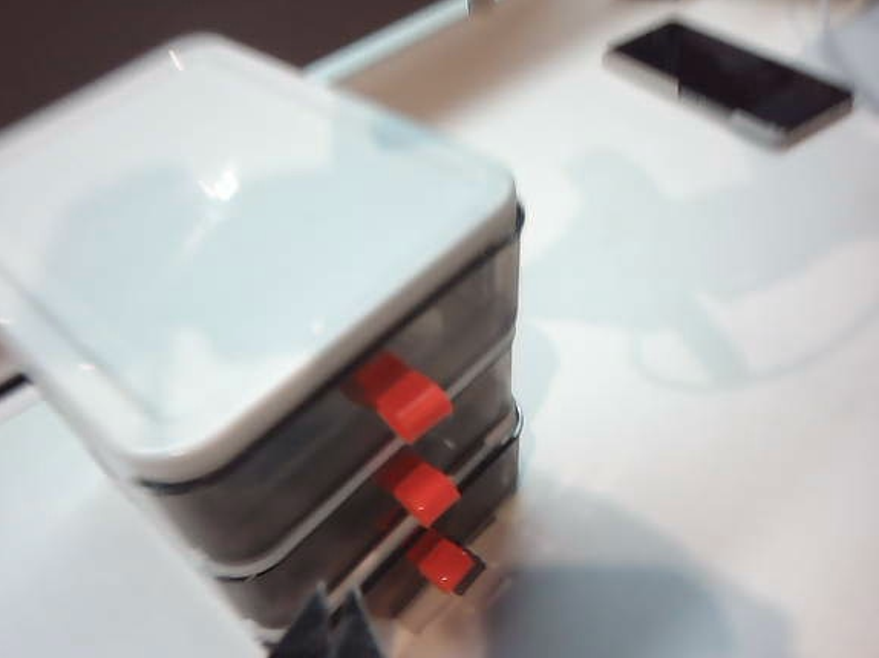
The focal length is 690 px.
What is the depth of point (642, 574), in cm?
27.8
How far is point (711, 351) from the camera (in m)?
0.346
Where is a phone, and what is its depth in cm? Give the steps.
Position in the image: (767, 101)
Opposite edges: (623, 43), (826, 124)
Size in pixels = √((826 − 623)² + (124 − 43)²) = 219 px
Physical size ≈ 15.8 cm
Depth = focal length × physical size ÷ size in pixels = 690 × 15.8 ÷ 219 = 49.8 cm
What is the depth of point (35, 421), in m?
0.368
